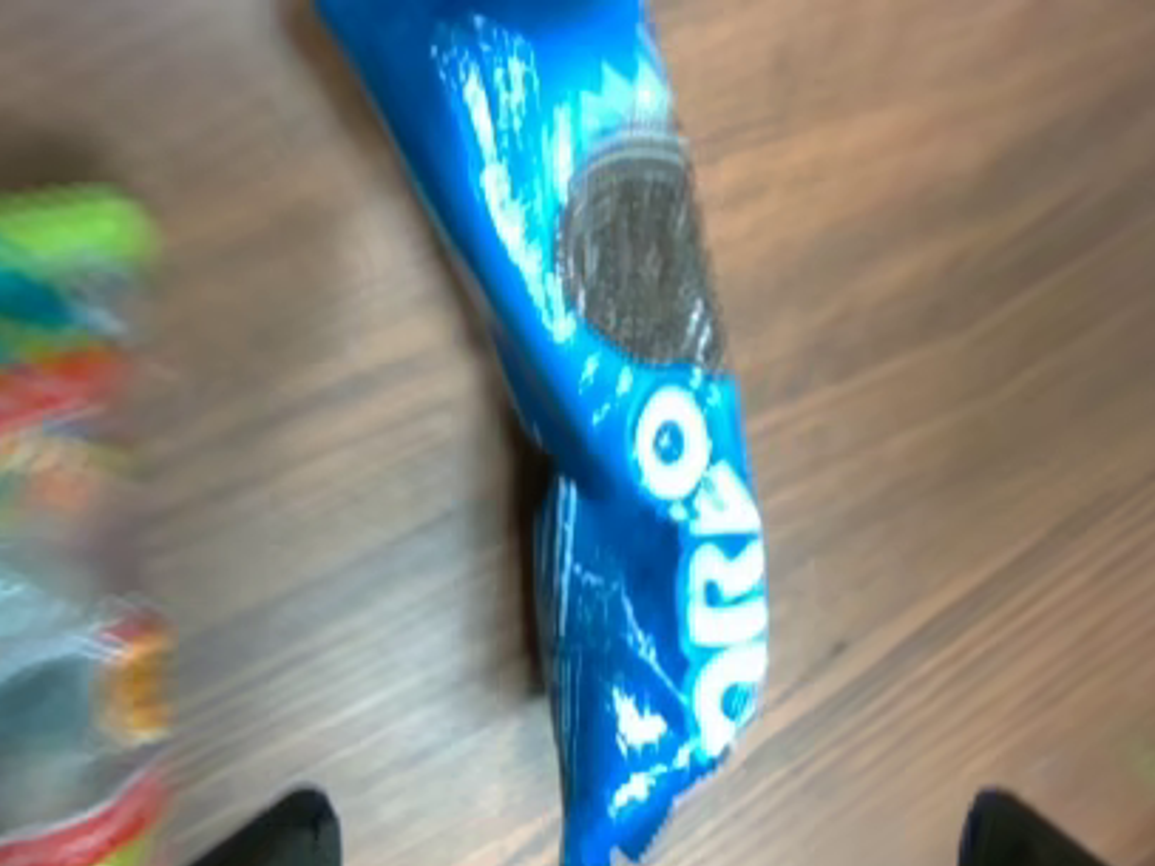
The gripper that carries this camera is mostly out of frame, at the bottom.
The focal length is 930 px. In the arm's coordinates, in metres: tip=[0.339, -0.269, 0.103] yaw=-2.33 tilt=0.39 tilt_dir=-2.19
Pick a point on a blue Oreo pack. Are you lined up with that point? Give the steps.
Blue Oreo pack: pixel (515, 83)
Where the gripper would land: (428, 477)
Gap right in the image ≈ 0.012 m
Gap up in the image ≈ 0.073 m
Image right, in the arm's axes = (cos(yaw), sin(yaw)) = (cos(-2.33), sin(-2.33)) = (-0.688, -0.725)
Image up, in the arm's axes = (-sin(yaw), cos(yaw)) = (0.725, -0.688)
Move = gap right · image right + gap up · image up = 0.012 · (-0.688, -0.725) + 0.073 · (0.725, -0.688) = (0.045, -0.059) m
New position = tip + move = (0.339, -0.269) + (0.045, -0.059) = (0.384, -0.328) m
Distance to move = √(0.045² + (-0.059)²) = 0.074 m
Lined up (within 0.02 m)? 0.074 ≥ 0.02, so no
